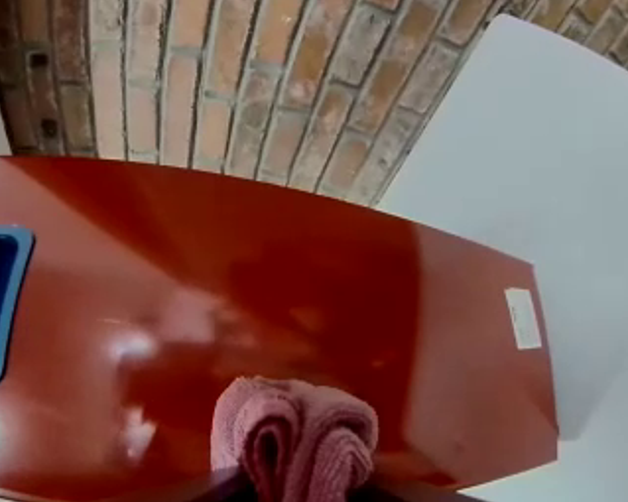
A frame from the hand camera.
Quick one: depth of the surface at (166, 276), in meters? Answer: I'd say 0.132 meters.
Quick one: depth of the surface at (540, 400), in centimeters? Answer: 18.2 centimeters.
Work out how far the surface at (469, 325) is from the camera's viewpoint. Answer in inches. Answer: About 7.3 inches.
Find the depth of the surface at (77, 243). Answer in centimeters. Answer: The depth is 12.4 centimeters.
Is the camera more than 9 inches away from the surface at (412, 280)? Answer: No.
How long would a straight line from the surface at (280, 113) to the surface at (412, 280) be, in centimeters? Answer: Best guess: 39.3 centimeters.
